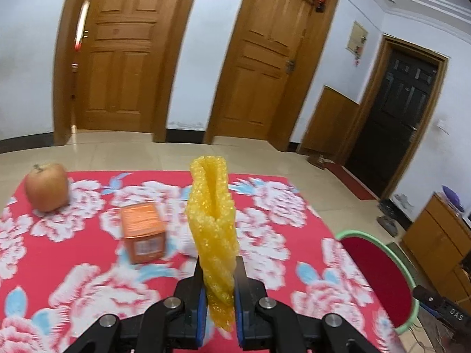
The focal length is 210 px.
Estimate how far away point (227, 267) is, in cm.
9.3
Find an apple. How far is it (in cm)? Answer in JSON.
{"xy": [46, 191], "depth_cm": 20.1}
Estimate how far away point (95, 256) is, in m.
0.206
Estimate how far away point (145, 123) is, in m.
1.746
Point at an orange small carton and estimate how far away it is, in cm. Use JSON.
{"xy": [144, 233], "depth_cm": 19.8}
